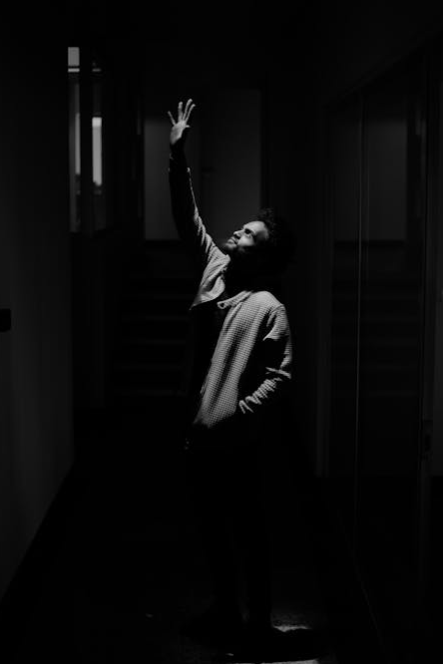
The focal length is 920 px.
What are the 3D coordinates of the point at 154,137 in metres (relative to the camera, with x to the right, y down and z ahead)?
(-1.02, -2.96, 14.01)

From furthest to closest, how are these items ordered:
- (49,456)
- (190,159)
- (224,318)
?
(190,159), (49,456), (224,318)

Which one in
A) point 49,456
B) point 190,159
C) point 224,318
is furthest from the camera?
point 190,159

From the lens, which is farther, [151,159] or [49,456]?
[151,159]

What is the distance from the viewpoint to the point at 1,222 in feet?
11.3

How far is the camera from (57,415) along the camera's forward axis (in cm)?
486

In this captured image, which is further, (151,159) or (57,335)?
(151,159)

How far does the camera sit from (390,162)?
337cm

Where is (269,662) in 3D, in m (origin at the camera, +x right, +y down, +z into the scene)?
(0.17, 1.13, 3.17)

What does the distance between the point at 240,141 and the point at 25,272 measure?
34.8 feet

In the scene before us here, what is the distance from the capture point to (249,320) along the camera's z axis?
3182mm

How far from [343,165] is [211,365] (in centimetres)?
175

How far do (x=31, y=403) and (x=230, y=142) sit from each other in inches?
417

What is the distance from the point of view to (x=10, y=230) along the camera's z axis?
362cm

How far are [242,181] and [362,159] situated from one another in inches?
409

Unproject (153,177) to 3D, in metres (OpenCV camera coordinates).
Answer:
(-1.06, -2.38, 14.25)

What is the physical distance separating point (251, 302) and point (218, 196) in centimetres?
1115

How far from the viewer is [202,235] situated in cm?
343

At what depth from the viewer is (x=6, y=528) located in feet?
11.7

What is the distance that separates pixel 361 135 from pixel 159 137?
10.4 m

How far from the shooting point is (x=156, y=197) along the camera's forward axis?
14326mm

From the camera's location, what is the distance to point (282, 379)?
3158mm
